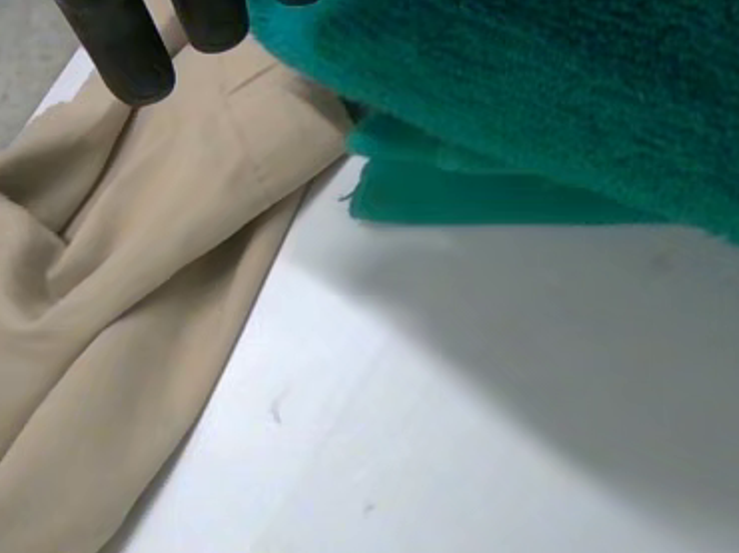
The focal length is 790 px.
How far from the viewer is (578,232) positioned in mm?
167

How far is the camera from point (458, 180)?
0.673 feet

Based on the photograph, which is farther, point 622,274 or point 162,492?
point 162,492

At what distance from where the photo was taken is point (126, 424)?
0.757 ft

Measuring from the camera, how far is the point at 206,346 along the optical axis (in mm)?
241

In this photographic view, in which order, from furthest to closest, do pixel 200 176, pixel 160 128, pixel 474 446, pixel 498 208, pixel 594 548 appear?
1. pixel 160 128
2. pixel 200 176
3. pixel 498 208
4. pixel 474 446
5. pixel 594 548

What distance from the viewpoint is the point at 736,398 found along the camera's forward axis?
0.420ft

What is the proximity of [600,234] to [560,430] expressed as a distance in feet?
0.141

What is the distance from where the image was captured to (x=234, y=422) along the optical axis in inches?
8.80

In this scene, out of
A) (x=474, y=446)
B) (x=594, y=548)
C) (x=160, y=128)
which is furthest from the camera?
(x=160, y=128)

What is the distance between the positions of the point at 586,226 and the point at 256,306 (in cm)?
11.5

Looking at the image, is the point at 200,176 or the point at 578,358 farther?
the point at 200,176

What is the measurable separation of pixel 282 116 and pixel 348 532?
0.428 feet

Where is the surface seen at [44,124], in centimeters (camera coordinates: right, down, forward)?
(-12.4, -5.9, 31.4)

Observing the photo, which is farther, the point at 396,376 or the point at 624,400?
the point at 396,376

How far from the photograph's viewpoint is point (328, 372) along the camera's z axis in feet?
0.675

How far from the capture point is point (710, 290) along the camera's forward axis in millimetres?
142

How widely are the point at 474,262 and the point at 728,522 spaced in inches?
3.40

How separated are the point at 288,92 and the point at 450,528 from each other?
0.152m

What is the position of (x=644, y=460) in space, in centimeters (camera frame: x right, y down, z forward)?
(4.8, 3.2, 13.4)

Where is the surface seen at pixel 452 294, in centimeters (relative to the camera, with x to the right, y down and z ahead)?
(2.0, 0.4, 18.9)

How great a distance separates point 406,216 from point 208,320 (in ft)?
0.240

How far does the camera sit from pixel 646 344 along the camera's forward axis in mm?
144
